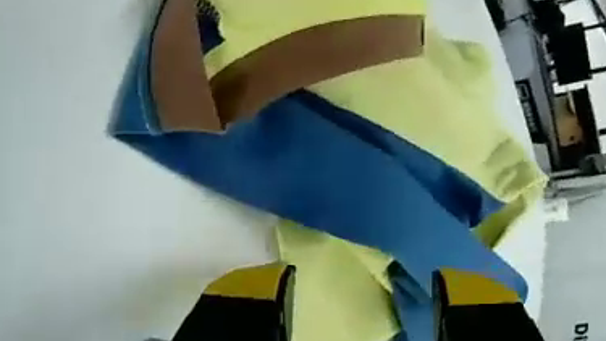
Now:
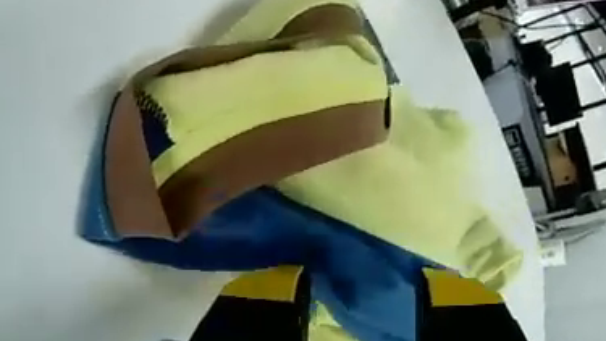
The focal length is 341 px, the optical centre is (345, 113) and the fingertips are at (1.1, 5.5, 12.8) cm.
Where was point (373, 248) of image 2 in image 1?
[403, 163]
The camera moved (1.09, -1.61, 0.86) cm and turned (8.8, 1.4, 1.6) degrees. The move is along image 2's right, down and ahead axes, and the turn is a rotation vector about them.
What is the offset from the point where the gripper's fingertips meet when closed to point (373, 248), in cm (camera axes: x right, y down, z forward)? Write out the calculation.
Same point in image 1: (403, 163)
Lens distortion: too large to triangulate
Depth ≈ 12.7 cm
Right of the camera ≈ 1.1 cm
Down from the camera ≈ 5.4 cm
From the fingertips = (right, down, depth) − fingertips = (1.1, 5.4, 12.7) − (1.1, 5.5, 12.8) = (0.0, -0.1, -0.1) cm
Would closing now pinch that exact spot? yes
